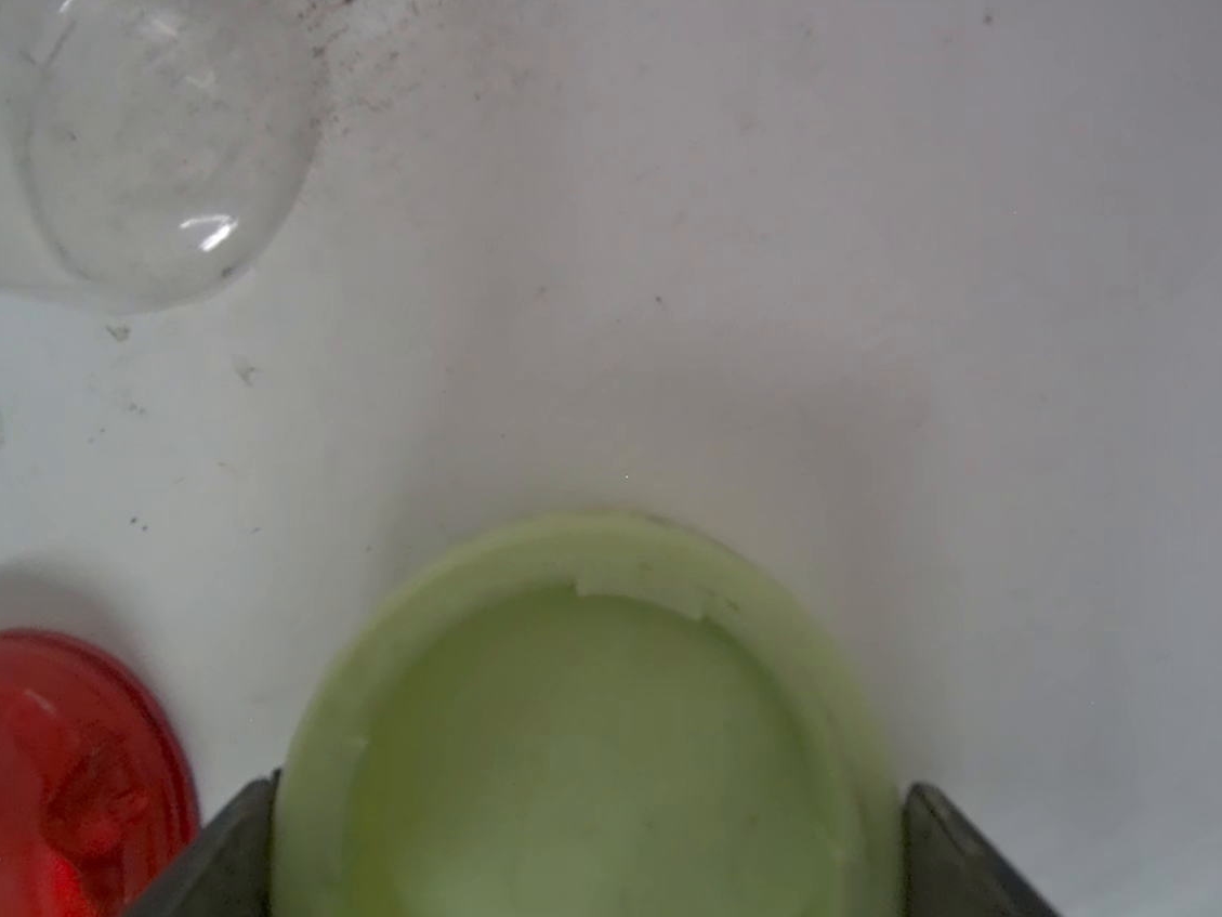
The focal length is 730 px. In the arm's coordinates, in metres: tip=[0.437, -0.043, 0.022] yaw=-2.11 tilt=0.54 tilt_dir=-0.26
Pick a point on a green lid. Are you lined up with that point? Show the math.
Green lid: pixel (588, 823)
Where the gripper would land: (600, 813)
Error right in the image ≈ -0.001 m
Error up in the image ≈ -0.002 m
Image right, in the arm's axes = (cos(yaw), sin(yaw)) = (cos(-2.11), sin(-2.11)) = (-0.513, -0.858)
Image up, in the arm's axes = (-sin(yaw), cos(yaw)) = (0.858, -0.513)
Move = error right × image right + error up × image up = -0.001 × (-0.513, -0.858) + (-0.002) × (0.858, -0.513) = (-0.001, 0.002) m
New position = tip + move = (0.437, -0.043) + (-0.001, 0.002) = (0.436, -0.041) m
Length of the move = √((-0.001)² + 0.002²) = 0.002 m
Lined up (within 0.02 m)? 0.002 < 0.02, so yes
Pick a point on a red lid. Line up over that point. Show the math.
Red lid: pixel (3, 809)
Where the gripper would land: (600, 813)
Error right in the image ≈ -0.095 m
Error up in the image ≈ -0.008 m
Image right, in the arm's axes = (cos(yaw), sin(yaw)) = (cos(-2.11), sin(-2.11)) = (-0.513, -0.858)
Image up, in the arm's axes = (-sin(yaw), cos(yaw)) = (0.858, -0.513)
Move = error right × image right + error up × image up = -0.095 × (-0.513, -0.858) + (-0.008) × (0.858, -0.513) = (0.042, 0.086) m
New position = tip + move = (0.437, -0.043) + (0.042, 0.086) = (0.479, 0.043) m
Length of the move = √(0.042² + 0.086²) = 0.096 m
Lined up before the move (within 0.02 m)? 0.096 ≥ 0.02, so no
